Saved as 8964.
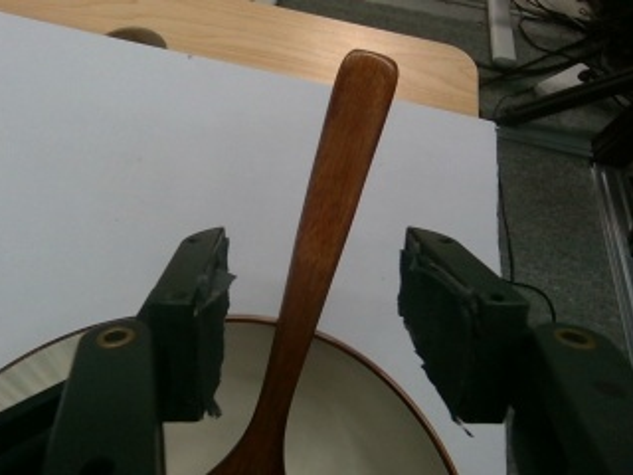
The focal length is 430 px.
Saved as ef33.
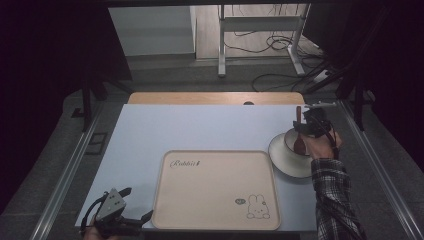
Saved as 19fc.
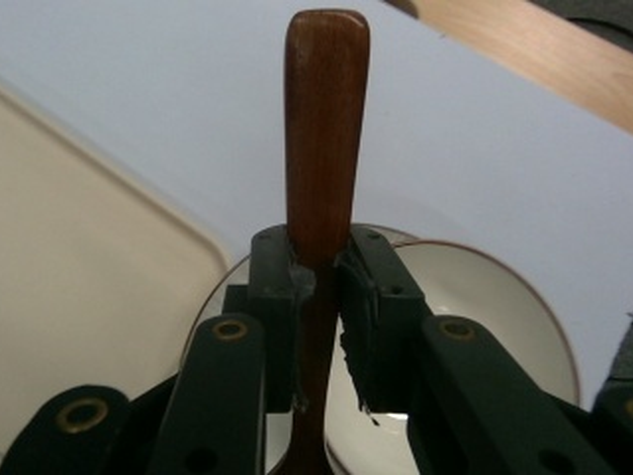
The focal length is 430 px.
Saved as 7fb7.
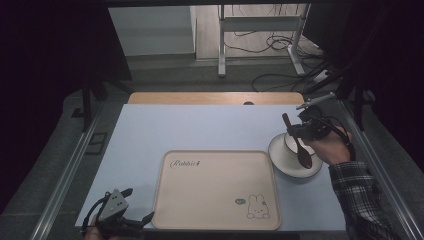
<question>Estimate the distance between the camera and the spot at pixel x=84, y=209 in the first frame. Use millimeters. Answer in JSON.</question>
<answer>{"result_mm": 206}</answer>
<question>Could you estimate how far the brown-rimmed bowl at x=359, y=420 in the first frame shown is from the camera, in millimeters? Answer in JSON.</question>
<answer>{"result_mm": 126}</answer>
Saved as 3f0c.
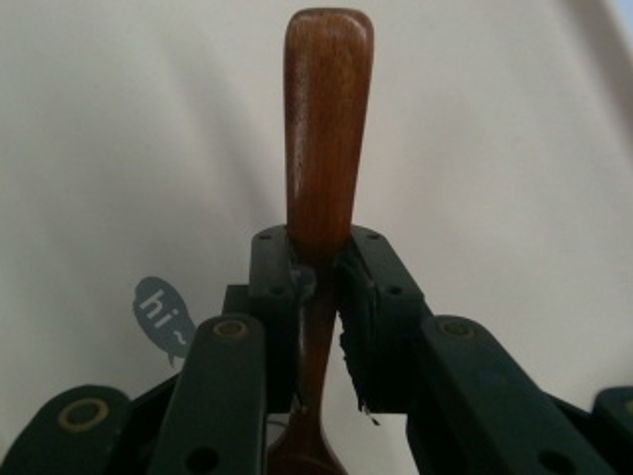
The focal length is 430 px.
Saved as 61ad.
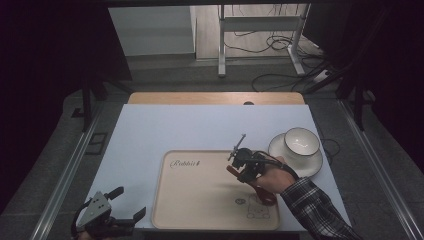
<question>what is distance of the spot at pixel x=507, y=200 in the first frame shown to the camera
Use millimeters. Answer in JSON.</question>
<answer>{"result_mm": 1102}</answer>
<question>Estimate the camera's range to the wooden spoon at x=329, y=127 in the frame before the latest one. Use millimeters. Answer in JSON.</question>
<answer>{"result_mm": 79}</answer>
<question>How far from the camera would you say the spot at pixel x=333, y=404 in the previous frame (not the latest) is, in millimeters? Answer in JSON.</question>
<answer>{"result_mm": 159}</answer>
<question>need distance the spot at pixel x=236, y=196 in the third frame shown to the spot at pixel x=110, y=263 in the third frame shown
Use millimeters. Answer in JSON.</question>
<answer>{"result_mm": 89}</answer>
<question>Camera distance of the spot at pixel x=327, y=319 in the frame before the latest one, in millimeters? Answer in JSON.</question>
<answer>{"result_mm": 100}</answer>
